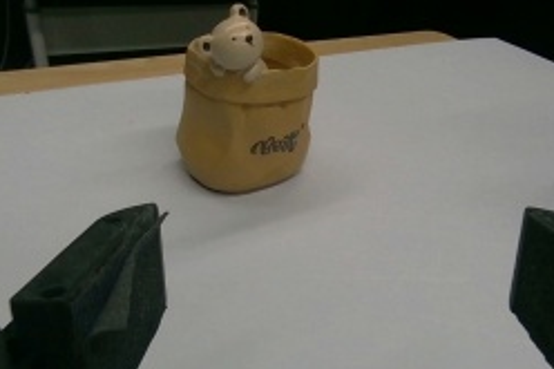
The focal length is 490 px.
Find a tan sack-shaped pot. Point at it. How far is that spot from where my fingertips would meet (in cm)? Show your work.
Where the fingertips would meet: pixel (332, 245), depth ≈ 11.4 cm
Tan sack-shaped pot: pixel (242, 139), depth ≈ 27.7 cm
Forward = object depth - fingertip depth = 27.7 - 11.4 = 16.3 cm
Right of the fingertips ≈ -3.7 cm
Down from the fingertips ≈ -4.9 cm
Total distance = √(forward² + right² + down²) = √(16.3² + (-3.7)² + (-4.9)²) = 17.4 cm
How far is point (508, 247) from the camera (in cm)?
29.1
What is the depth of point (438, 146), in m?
0.389
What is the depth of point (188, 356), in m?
0.202
